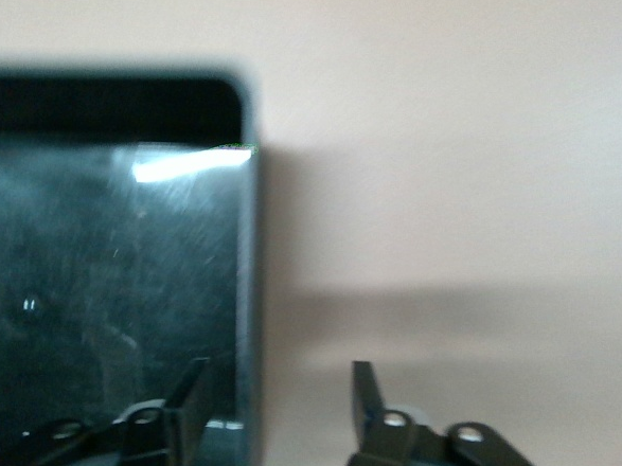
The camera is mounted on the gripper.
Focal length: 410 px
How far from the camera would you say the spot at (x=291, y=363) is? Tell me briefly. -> About 28 cm.
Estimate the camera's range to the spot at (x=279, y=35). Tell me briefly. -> Looks like 27 cm.
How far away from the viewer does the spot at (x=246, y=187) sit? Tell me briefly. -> The spot at (x=246, y=187) sits about 20 cm away.
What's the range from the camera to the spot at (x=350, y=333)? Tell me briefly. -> It's 27 cm away.
